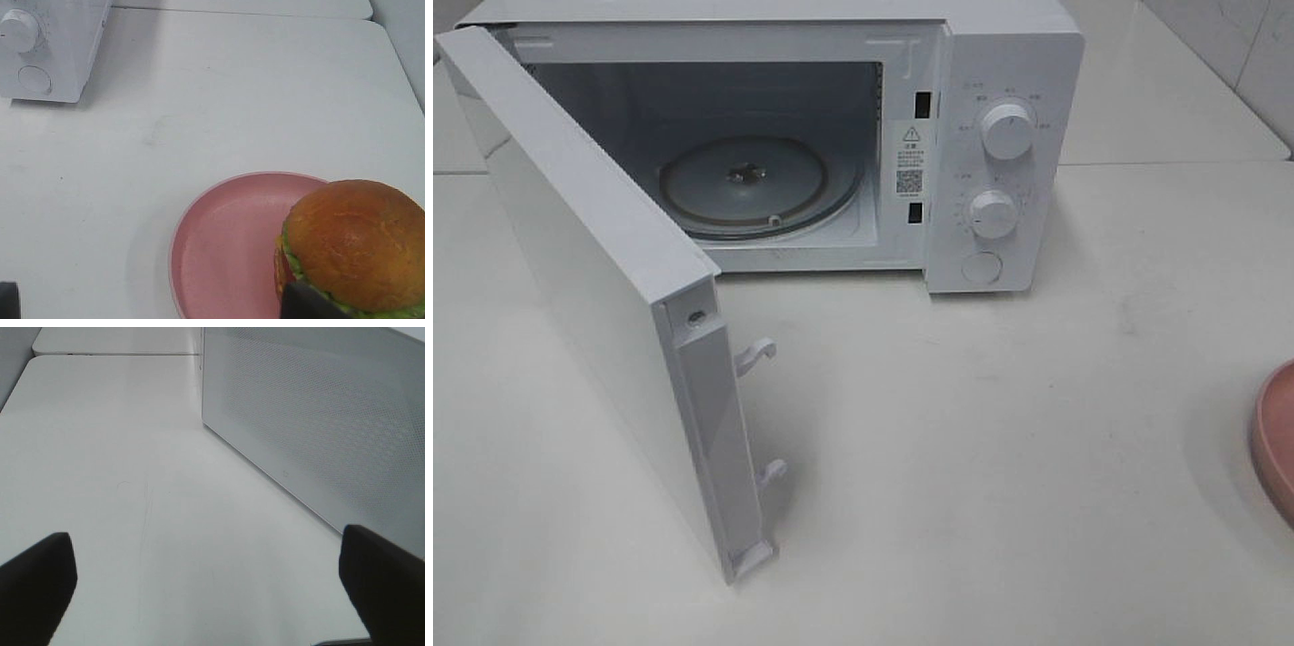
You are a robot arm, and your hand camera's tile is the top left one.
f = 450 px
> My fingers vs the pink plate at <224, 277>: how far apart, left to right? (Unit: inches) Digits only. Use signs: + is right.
3
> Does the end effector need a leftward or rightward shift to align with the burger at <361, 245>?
right
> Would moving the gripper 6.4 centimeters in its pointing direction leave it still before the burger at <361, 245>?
yep
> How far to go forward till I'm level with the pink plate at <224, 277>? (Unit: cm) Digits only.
23
